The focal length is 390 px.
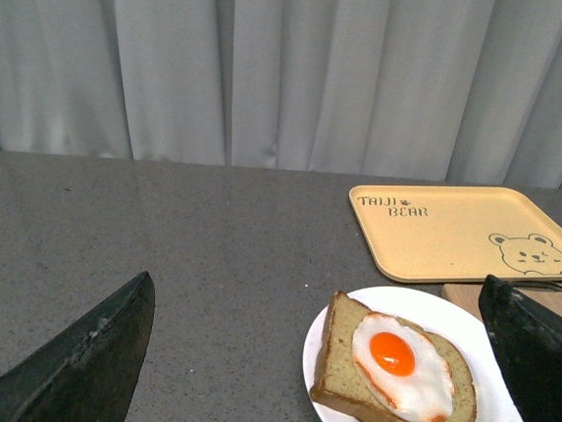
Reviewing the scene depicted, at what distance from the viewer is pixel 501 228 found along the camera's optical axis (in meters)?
0.618

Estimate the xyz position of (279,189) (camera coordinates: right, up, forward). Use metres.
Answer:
(-0.003, 0.036, 0.678)

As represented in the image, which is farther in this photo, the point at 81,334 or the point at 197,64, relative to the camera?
the point at 197,64

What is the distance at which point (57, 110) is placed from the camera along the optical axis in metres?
0.697

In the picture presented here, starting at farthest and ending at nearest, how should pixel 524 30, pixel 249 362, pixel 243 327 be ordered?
pixel 524 30 → pixel 243 327 → pixel 249 362

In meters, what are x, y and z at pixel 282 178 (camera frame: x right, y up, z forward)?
(0.004, 0.060, 0.720)

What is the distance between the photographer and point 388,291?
43.5cm

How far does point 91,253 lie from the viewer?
19.79 inches

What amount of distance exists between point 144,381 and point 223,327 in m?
0.093

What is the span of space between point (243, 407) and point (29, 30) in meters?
0.657

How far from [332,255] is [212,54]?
0.370 meters

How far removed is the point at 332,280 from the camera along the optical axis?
19.21 inches

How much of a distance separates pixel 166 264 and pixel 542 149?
68.2 cm

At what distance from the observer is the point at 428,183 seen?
73.0cm

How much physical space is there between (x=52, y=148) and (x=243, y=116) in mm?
382

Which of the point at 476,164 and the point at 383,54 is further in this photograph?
the point at 476,164

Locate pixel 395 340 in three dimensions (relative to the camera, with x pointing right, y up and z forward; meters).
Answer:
(0.104, -0.116, 0.352)

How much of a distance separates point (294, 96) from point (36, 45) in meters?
0.432

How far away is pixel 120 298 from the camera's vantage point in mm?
84

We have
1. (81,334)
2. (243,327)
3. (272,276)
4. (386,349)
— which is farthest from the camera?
(272,276)

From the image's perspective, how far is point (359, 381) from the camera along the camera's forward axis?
32.2 centimetres

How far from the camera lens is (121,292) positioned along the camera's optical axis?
0.282ft

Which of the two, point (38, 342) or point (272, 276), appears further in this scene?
point (272, 276)
